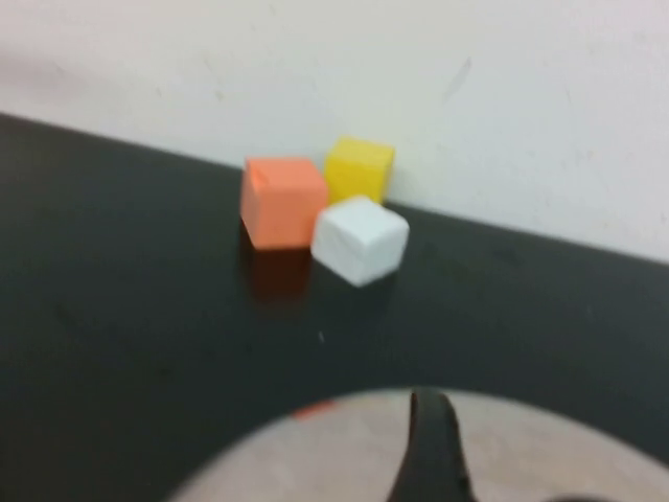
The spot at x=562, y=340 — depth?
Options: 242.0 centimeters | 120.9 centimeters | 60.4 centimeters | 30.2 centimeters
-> 30.2 centimeters
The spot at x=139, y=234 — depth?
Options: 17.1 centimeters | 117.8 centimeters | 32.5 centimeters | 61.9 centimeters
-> 32.5 centimeters
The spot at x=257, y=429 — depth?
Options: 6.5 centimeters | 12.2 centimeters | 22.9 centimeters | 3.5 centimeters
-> 22.9 centimeters
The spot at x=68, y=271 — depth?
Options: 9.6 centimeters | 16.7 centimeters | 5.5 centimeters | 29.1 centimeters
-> 29.1 centimeters
